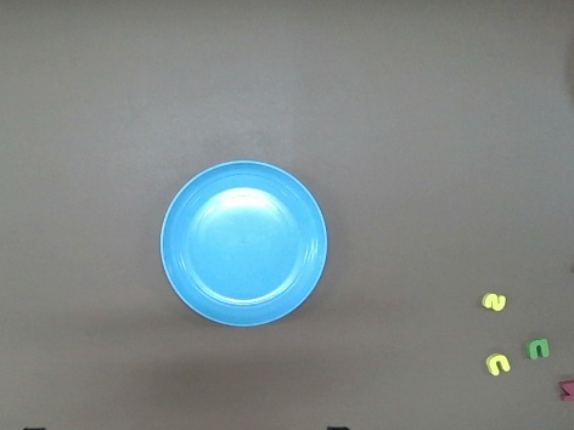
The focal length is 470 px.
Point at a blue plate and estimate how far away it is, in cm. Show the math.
Location: (245, 236)
Opposite edges: (185, 185), (302, 302)
Size in pixels = sqrt((302 - 185)^2 + (302 - 185)^2) = 165 px
Actual size: about 19.8 cm
Depth = focal length * actual size / size in pixels = 470 * 19.8 / 165 = 56.4 cm
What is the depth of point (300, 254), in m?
0.575
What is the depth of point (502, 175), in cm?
57.0
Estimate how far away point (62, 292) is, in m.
0.594
